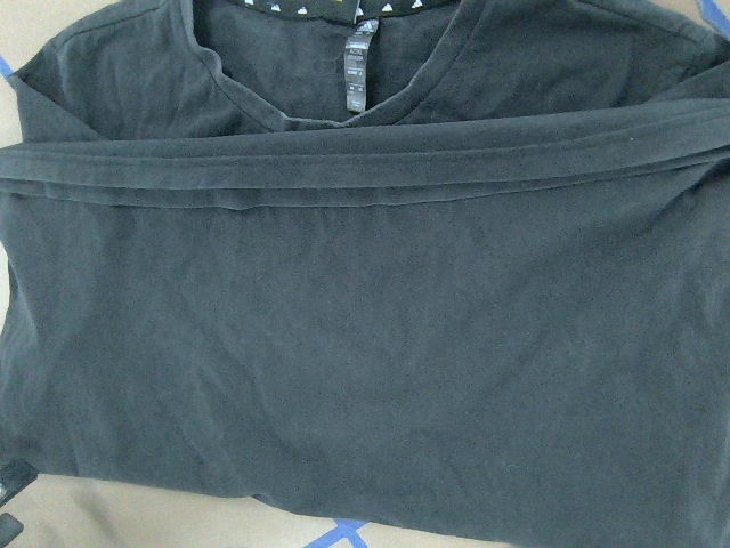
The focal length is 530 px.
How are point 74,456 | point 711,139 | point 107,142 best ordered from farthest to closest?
point 74,456 > point 107,142 > point 711,139

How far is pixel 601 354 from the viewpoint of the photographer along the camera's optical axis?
1.097 feet

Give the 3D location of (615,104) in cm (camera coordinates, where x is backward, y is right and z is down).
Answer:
(-31.8, 15.0, -10.1)

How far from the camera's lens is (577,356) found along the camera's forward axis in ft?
1.108

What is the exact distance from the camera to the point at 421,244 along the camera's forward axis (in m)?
0.351

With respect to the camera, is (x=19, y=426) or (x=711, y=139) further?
(x=19, y=426)

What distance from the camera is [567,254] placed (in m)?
0.334

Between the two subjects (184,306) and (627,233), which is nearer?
(627,233)

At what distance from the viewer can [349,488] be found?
1.262 ft

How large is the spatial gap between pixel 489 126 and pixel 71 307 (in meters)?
0.350

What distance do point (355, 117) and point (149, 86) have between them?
0.521 ft

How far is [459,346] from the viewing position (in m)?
0.355

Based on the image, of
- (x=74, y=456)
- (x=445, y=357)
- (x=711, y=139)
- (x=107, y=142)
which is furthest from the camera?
(x=74, y=456)

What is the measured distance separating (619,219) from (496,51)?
5.05 inches

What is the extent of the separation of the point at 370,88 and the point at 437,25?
0.057 metres

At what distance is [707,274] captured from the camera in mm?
318

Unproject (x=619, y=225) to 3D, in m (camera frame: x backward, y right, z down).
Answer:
(-0.320, 0.154, -0.028)

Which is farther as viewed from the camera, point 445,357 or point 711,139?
point 445,357

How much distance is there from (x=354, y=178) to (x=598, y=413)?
0.218 m

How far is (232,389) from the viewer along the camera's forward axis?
1.308ft

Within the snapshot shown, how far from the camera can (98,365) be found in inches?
16.78

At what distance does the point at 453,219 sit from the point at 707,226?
0.489ft

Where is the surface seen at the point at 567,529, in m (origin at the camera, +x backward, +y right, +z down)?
(-0.345, 0.132, 0.168)
